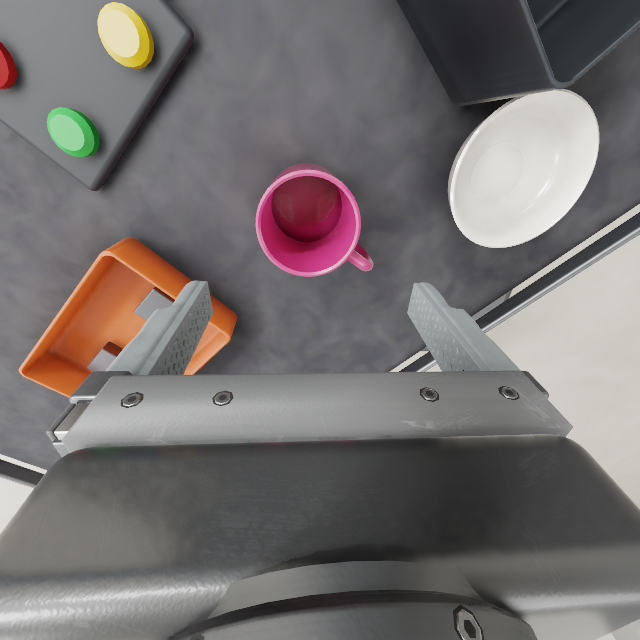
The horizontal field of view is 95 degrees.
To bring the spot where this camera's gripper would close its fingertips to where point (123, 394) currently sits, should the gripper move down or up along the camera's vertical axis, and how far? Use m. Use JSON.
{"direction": "down", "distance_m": 0.030}

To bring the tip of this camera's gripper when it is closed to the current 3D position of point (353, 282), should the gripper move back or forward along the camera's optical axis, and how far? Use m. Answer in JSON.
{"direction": "forward", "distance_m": 0.201}

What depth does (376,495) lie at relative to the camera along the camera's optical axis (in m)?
0.05

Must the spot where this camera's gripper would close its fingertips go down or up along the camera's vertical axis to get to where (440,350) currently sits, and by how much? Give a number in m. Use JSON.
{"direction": "down", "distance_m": 0.026}

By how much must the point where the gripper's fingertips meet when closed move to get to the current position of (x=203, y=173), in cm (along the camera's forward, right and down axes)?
(12.7, -11.2, -13.3)

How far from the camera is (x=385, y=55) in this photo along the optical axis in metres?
0.25

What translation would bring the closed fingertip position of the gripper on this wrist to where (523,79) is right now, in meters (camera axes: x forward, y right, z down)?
(0.013, 0.127, -0.133)

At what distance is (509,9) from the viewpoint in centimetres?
15.2

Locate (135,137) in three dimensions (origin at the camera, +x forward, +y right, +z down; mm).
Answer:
(272, -171, -169)

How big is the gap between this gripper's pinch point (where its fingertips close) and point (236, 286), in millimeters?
220

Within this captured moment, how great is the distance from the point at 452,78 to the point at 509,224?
0.15 metres

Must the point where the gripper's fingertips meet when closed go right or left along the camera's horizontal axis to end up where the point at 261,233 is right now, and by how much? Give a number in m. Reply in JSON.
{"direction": "left", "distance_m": 0.044}

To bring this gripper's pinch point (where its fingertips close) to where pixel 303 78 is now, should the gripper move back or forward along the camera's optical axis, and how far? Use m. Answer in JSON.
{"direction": "forward", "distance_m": 0.092}

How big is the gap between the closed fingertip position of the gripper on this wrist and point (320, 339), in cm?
24.9

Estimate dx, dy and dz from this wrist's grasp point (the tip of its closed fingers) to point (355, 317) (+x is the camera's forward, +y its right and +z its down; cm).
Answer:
(22.9, 5.2, 0.9)

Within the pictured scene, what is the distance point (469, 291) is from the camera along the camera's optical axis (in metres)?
0.38

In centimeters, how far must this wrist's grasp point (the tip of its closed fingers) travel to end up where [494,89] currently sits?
20.0

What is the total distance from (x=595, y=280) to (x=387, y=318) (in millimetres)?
1634

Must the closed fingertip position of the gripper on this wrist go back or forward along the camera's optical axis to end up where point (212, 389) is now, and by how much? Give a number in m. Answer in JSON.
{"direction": "back", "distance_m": 0.091}

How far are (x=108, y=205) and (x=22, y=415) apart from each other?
39.2 cm
